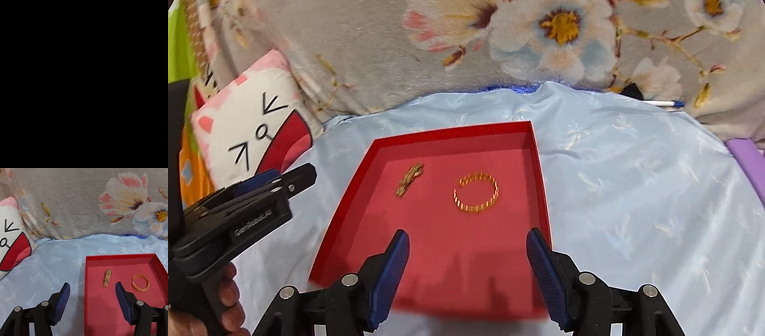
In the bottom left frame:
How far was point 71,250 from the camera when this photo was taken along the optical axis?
0.38m

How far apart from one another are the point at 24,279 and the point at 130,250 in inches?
15.63

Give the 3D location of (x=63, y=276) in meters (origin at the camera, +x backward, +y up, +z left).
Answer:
(-0.297, -0.076, 0.064)

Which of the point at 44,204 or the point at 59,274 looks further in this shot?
the point at 44,204

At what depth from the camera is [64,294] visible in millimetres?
95

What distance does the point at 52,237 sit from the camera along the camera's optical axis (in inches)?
18.83

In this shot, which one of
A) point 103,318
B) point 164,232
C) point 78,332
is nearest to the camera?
point 78,332

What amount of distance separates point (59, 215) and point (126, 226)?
284mm

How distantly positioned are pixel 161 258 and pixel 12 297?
55.0 cm

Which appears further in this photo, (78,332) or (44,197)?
(44,197)

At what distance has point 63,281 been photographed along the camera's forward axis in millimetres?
285

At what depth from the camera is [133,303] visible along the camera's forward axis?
69mm

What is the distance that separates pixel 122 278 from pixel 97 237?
0.699ft

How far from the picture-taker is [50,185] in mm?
289

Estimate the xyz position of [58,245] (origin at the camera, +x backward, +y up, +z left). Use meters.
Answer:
(-0.422, 0.031, 0.113)

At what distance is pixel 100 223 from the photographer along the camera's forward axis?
1.303 ft

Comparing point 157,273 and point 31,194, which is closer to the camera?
point 157,273

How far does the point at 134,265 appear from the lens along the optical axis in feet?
1.02

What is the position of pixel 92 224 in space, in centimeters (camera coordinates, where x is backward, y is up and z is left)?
(-40.6, 11.4, -3.6)

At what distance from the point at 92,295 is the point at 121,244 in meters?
0.23

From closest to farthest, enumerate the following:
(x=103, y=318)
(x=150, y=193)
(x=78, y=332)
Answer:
(x=78, y=332) < (x=103, y=318) < (x=150, y=193)

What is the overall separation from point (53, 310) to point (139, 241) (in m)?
0.40

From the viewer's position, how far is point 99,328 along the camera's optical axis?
0.17 metres
